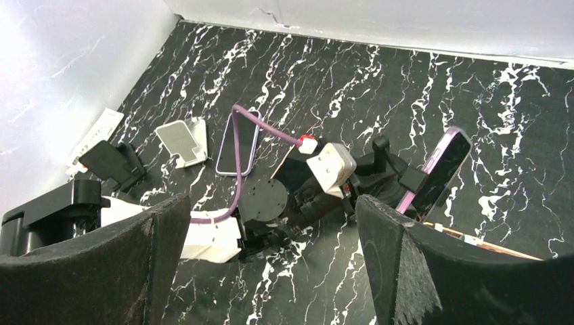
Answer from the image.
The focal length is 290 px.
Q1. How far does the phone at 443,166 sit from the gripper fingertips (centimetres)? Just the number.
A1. 27.2

